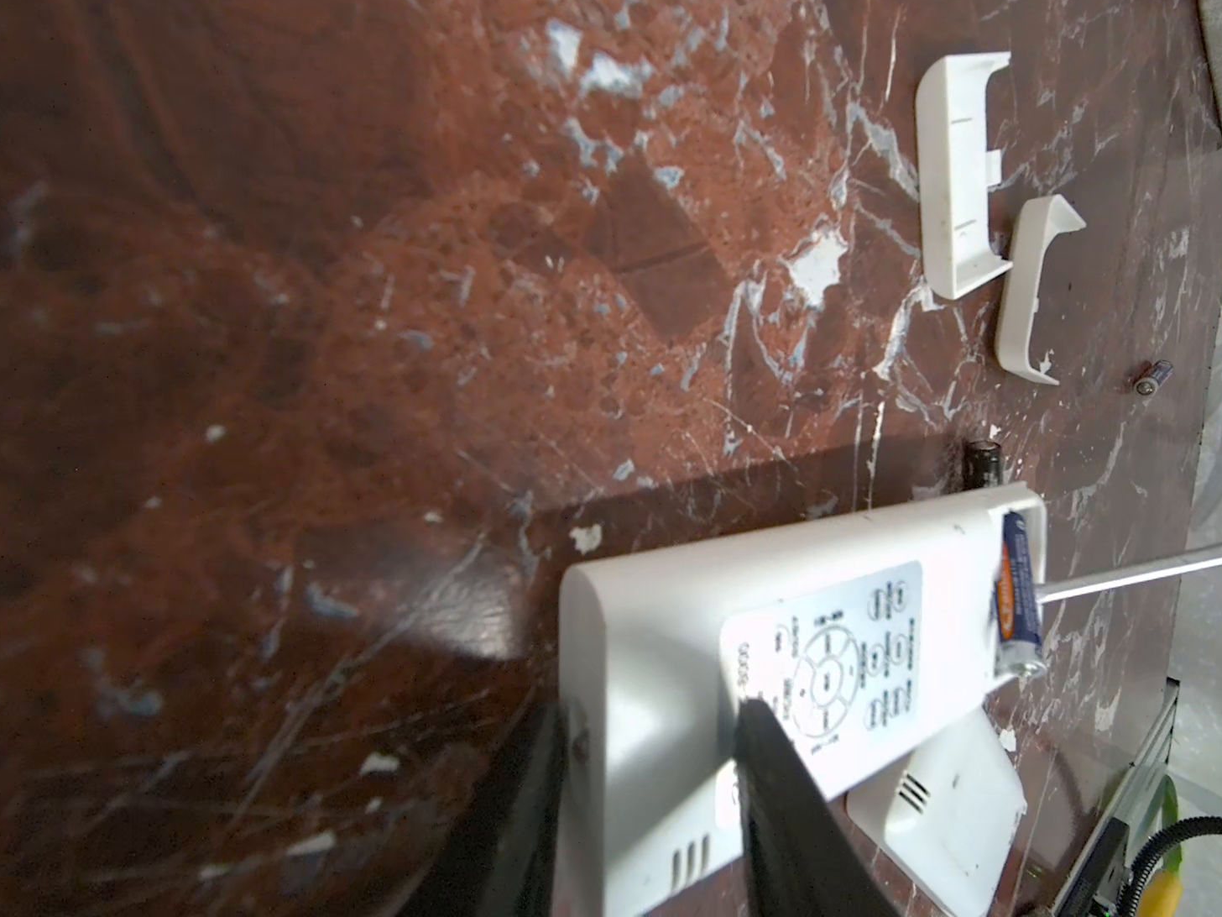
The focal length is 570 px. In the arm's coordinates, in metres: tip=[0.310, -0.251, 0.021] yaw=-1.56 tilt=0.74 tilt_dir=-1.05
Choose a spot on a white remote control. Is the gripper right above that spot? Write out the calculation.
White remote control: at (762, 634)
Where the gripper would land: (645, 738)
Offset right in the image ≈ 0.019 m
Offset up in the image ≈ 0.015 m
Image right, in the arm's axes = (cos(yaw), sin(yaw)) = (cos(-1.56), sin(-1.56)) = (0.011, -1.000)
Image up, in the arm's axes = (-sin(yaw), cos(yaw)) = (1.000, 0.011)
Move = offset right × image right + offset up × image up = 0.019 × (0.011, -1.000) + 0.015 × (1.000, 0.011) = (0.015, -0.019) m
Target = tip + move = (0.310, -0.251) + (0.015, -0.019) = (0.325, -0.270) m
Distance to move = √(0.015² + (-0.019)²) = 0.024 m
Lined up (within 0.02 m)? 0.024 ≥ 0.02, so no
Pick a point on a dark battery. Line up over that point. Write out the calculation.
Dark battery: at (982, 464)
Where the gripper would land: (645, 738)
Offset right in the image ≈ 0.145 m
Offset up in the image ≈ 0.022 m
Image right, in the arm's axes = (cos(yaw), sin(yaw)) = (cos(-1.56), sin(-1.56)) = (0.011, -1.000)
Image up, in the arm's axes = (-sin(yaw), cos(yaw)) = (1.000, 0.011)
Move = offset right × image right + offset up × image up = 0.145 × (0.011, -1.000) + 0.022 × (1.000, 0.011) = (0.024, -0.145) m
Target = tip + move = (0.310, -0.251) + (0.024, -0.145) = (0.334, -0.396) m
Distance to move = √(0.024² + (-0.145)²) = 0.147 m
Lined up before moving (within 0.02 m)? 0.147 ≥ 0.02, so no
